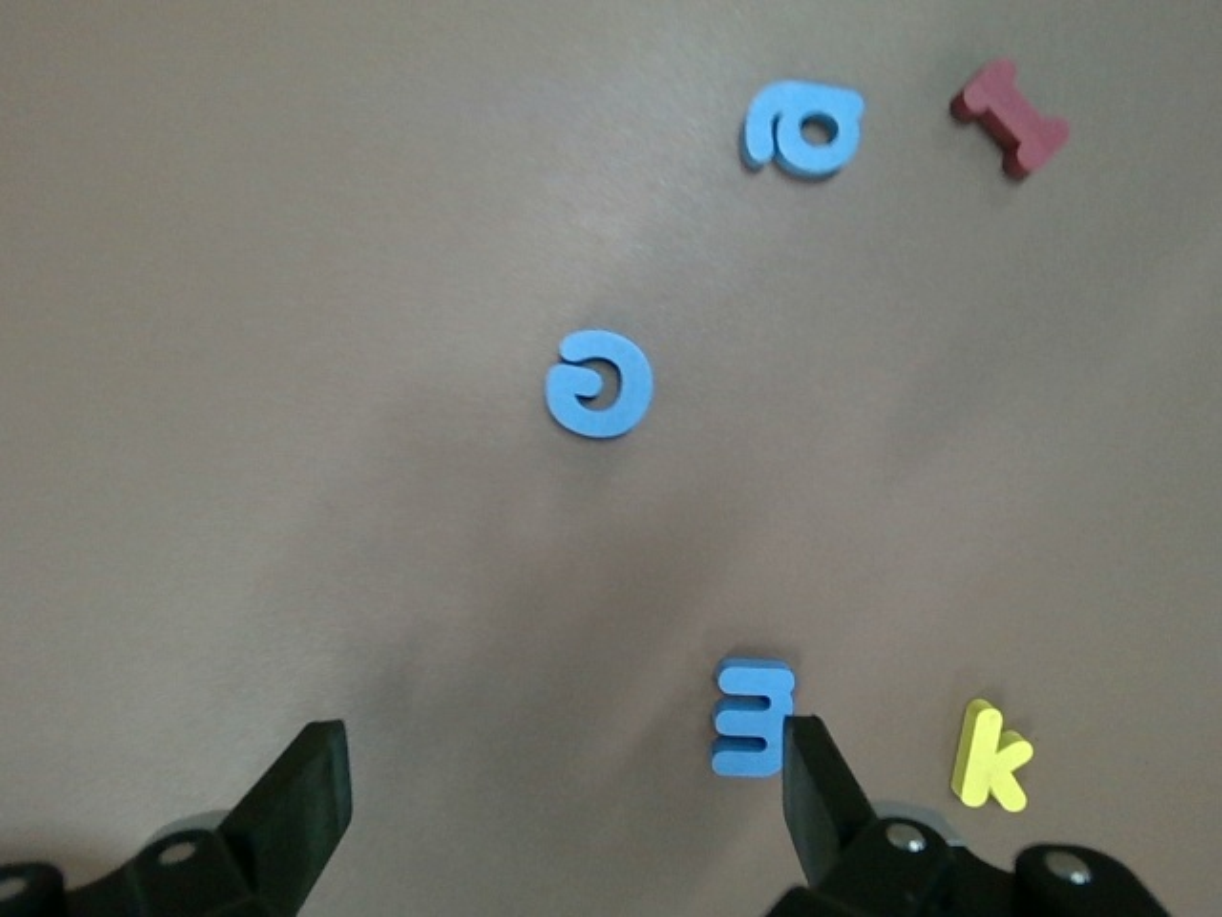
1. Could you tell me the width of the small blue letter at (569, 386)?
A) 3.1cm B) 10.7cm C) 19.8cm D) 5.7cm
A) 3.1cm
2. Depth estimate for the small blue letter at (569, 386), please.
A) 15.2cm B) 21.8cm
B) 21.8cm
